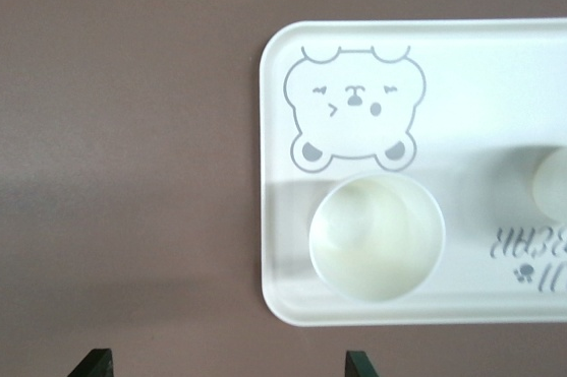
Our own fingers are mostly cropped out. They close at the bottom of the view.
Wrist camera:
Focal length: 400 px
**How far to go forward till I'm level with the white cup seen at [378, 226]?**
Something like 14.3 centimeters.

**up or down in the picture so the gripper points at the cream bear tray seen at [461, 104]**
Camera frame says up.

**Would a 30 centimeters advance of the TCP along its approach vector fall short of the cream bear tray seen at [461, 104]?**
No

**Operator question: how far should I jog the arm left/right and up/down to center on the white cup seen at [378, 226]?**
The offset is 10.6 centimeters to the right and 4.7 centimeters up.

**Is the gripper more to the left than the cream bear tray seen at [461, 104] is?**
Yes

